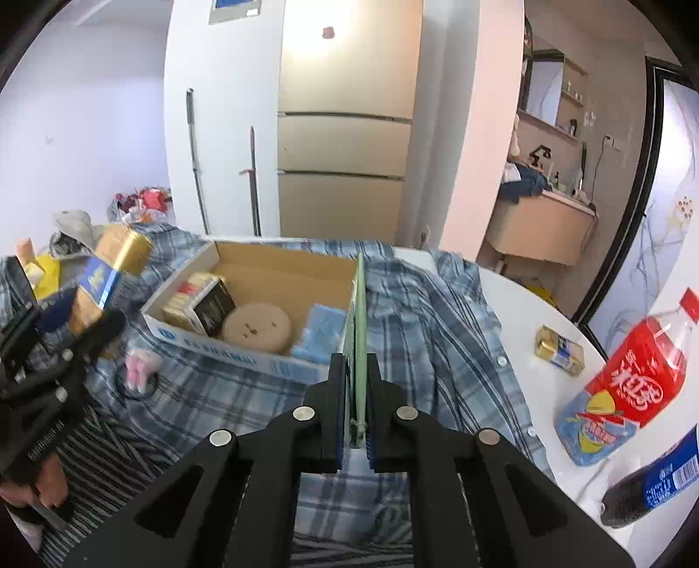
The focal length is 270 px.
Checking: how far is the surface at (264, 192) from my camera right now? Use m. 1.550
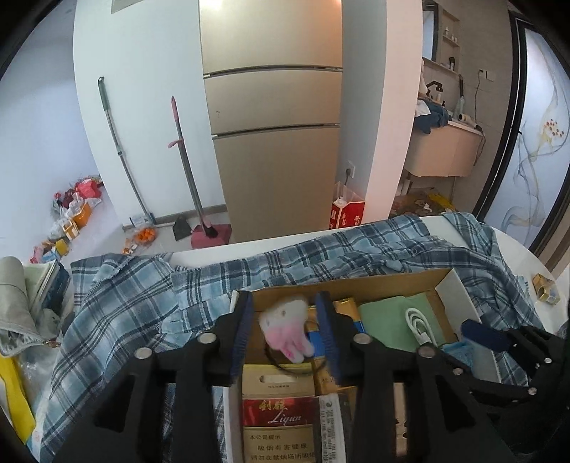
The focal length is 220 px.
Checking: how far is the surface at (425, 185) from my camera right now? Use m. 1.763
